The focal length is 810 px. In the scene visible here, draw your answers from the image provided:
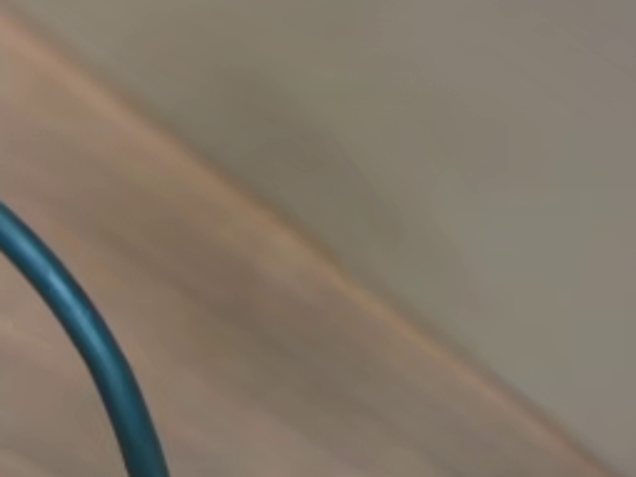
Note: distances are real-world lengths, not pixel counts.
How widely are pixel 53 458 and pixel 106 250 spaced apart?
0.135 m

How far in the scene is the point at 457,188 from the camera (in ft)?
1.756

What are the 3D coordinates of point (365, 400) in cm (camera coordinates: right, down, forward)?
(3.2, 11.9, 60.3)

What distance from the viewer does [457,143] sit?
0.505 meters

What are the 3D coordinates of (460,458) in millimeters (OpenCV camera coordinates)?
(106, 169, 646)

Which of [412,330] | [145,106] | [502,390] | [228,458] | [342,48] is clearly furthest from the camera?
[502,390]

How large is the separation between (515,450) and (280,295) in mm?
251

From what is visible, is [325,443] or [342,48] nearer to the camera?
[342,48]

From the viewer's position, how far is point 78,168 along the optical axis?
50.9cm

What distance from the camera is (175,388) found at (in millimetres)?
501

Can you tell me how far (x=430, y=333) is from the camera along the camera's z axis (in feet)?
2.189

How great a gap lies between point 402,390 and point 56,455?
0.286 meters

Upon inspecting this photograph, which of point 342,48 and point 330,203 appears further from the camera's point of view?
point 330,203

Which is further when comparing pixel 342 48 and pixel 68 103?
pixel 68 103

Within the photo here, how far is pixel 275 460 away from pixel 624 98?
11.65 inches

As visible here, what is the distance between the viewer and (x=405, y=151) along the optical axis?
20.49 inches

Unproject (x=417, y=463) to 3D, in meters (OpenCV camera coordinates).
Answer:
(0.071, 0.166, 0.614)

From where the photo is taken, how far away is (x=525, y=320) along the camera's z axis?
627mm

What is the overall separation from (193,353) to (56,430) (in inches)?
4.29

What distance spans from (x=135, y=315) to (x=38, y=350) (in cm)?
7.1

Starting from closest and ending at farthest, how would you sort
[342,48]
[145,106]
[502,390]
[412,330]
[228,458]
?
1. [342,48]
2. [228,458]
3. [145,106]
4. [412,330]
5. [502,390]

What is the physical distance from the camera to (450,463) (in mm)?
636

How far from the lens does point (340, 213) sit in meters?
0.585
